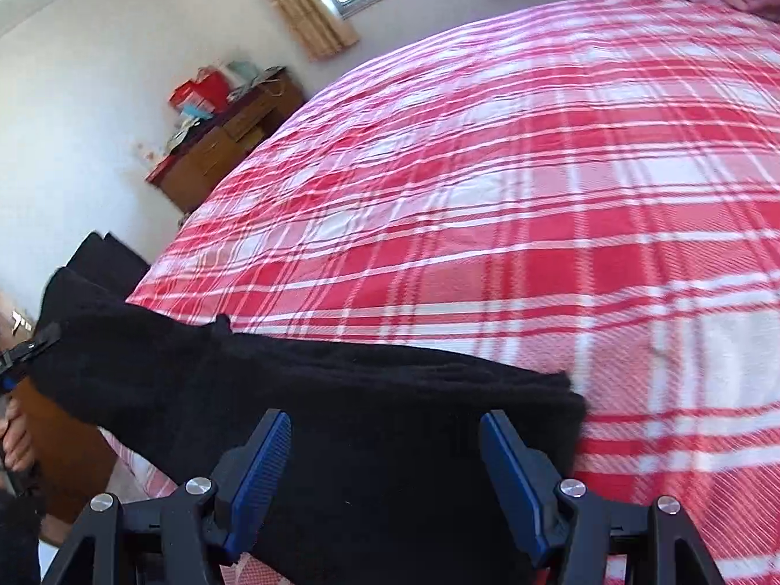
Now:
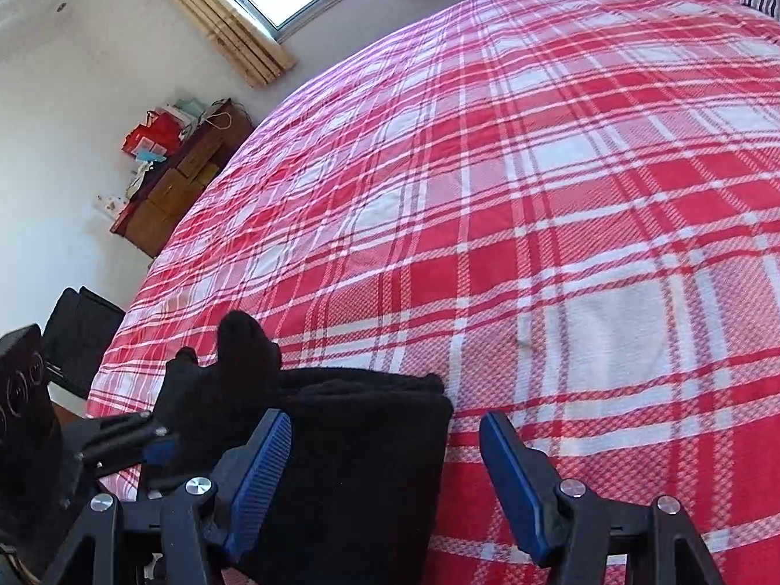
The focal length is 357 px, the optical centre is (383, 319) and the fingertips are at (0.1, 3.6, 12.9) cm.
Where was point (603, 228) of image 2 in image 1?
[724, 252]
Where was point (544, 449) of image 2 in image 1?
[679, 462]
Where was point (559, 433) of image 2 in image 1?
[695, 447]
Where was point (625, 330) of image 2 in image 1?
[752, 354]
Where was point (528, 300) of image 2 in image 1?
[661, 309]
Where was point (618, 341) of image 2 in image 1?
[746, 364]
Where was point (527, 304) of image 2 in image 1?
[660, 313]
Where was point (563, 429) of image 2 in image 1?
[699, 443]
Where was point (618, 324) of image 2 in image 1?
[747, 347]
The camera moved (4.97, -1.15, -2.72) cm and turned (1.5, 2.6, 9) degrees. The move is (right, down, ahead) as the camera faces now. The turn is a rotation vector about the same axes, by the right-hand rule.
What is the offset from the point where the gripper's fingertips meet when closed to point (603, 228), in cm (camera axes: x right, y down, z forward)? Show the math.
In image 1: (724, 252)
Lens distortion: too large to triangulate
Depth by eye ≈ 15.1 cm
Right of the camera ≈ 11.1 cm
Down from the camera ≈ -4.6 cm
From the fingertips = (right, down, depth) - fingertips = (11.1, -4.6, 15.1) - (0.1, 3.6, 12.9) = (11.0, -8.2, 2.2) cm
Would closing now pinch that exact spot? no
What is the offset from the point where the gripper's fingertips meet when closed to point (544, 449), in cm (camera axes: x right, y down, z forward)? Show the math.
In image 1: (679, 462)
Lens distortion: too large to triangulate
Depth by eye ≈ 11.9 cm
Right of the camera ≈ 6.1 cm
Down from the camera ≈ 4.9 cm
From the fingertips = (right, down, depth) - fingertips = (6.1, 4.9, 11.9) - (0.1, 3.6, 12.9) = (6.0, 1.3, -1.0) cm
Would closing now pinch that exact spot? no
